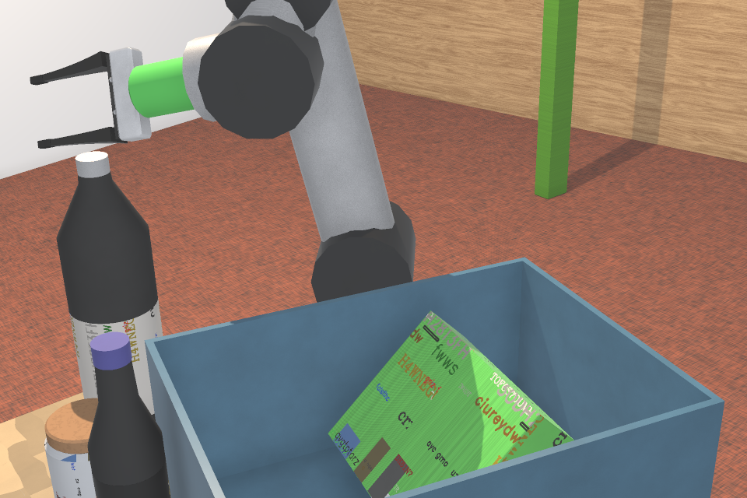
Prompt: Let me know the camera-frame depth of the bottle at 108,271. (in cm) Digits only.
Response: 92.4

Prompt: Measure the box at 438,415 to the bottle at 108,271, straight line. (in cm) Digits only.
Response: 33.9

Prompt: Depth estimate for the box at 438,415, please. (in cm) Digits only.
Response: 87.3

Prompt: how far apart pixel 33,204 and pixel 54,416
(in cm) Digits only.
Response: 271.5

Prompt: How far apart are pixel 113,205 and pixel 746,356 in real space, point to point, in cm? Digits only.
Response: 190.6

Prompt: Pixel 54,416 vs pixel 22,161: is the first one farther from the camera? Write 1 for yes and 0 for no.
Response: 0

